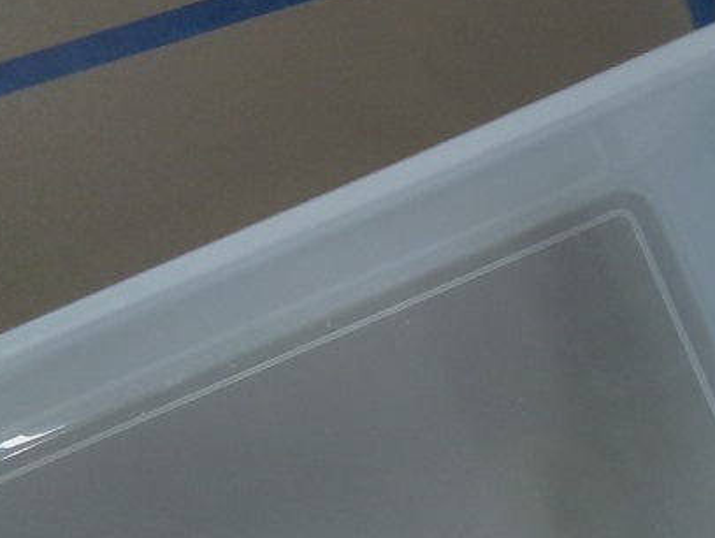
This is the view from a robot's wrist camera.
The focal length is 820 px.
Find out if point <385, 477> is farther than 17 inches from the camera
Answer: No
Camera-to-point <229, 87> range? (Unit: inches)
Answer: Approximately 10.2 inches
Estimate the distance from the camera to point <624, 447>. (Unit: inches)
Answer: Approximately 9.2 inches
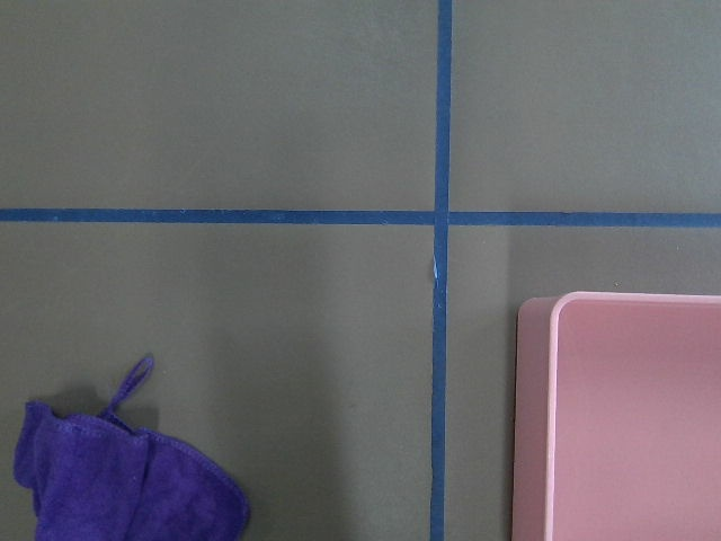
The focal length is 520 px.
Find out if point <500, 96> is farther than 8 inches from the camera
Answer: Yes
Camera-to-point <461, 454> range? (Unit: inches)
Answer: Approximately 15.1 inches
Estimate the distance from the camera to point <186, 179>. (Unit: inches)
Answer: Approximately 15.3 inches
